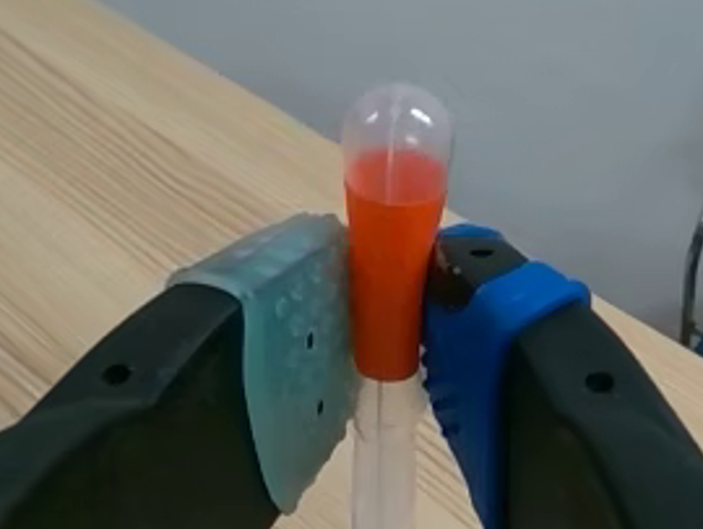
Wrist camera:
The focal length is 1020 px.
* **distance from camera to pixel [305, 9]:** 101 centimetres
* **distance from camera to pixel [579, 499]:** 8 centimetres
* **distance from camera to pixel [631, 186]:** 100 centimetres
* **distance from camera to pixel [644, 496]:** 7 centimetres
